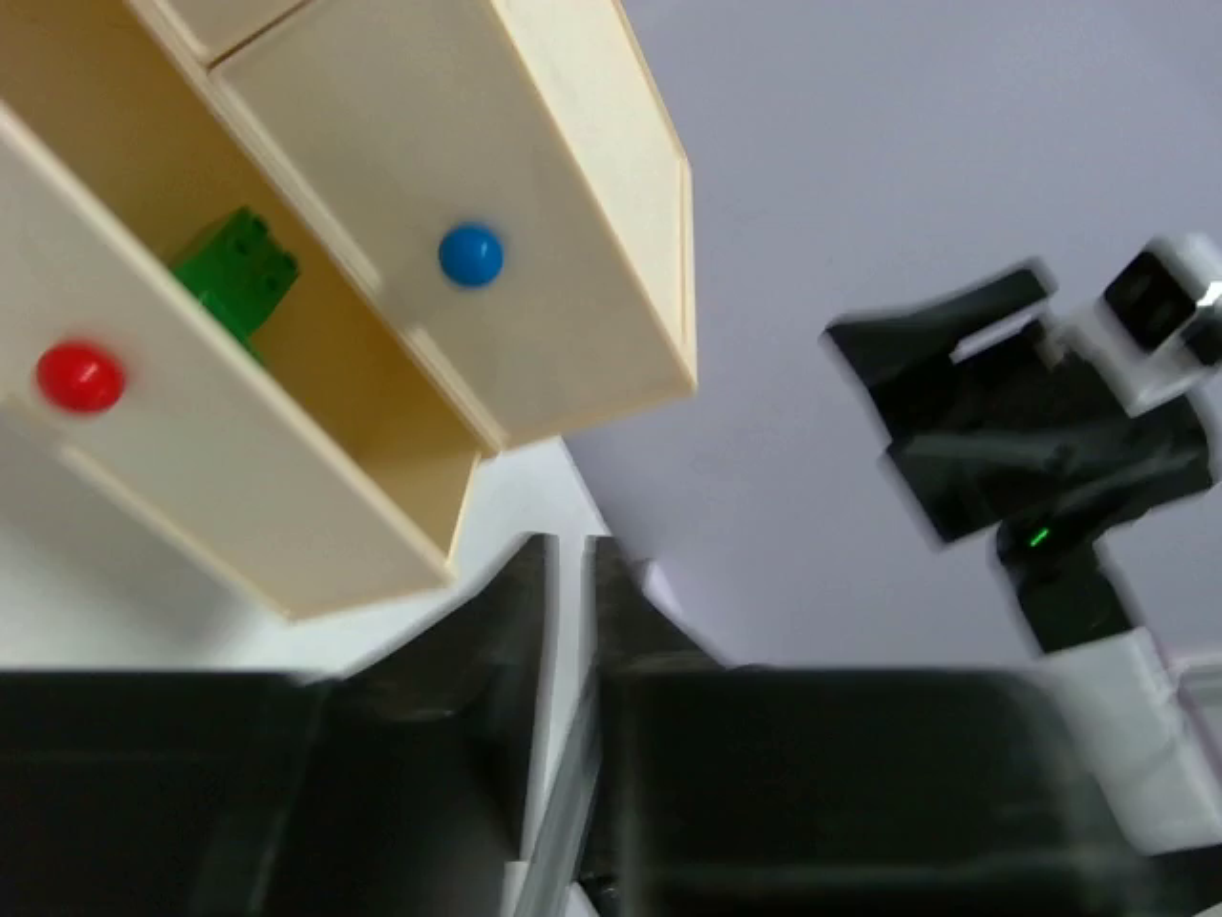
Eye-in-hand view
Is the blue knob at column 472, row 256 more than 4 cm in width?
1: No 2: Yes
1
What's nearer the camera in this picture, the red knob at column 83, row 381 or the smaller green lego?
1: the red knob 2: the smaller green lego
1
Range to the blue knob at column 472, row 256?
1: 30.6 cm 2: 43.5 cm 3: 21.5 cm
3
